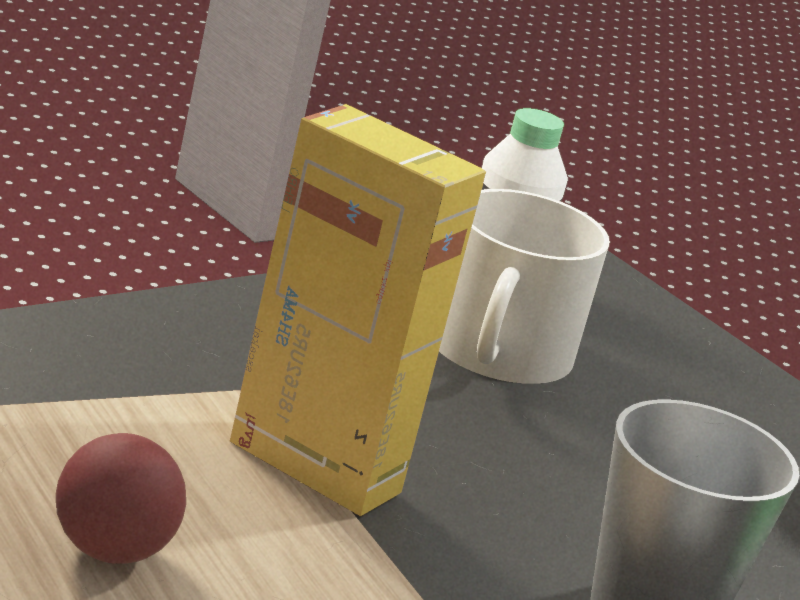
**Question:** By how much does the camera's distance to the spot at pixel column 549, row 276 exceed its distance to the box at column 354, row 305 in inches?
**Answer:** 6.8 inches

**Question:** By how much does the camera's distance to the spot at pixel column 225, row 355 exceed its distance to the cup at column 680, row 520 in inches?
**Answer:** 8.2 inches

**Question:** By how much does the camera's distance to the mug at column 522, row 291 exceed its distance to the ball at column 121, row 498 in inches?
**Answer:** 10.3 inches

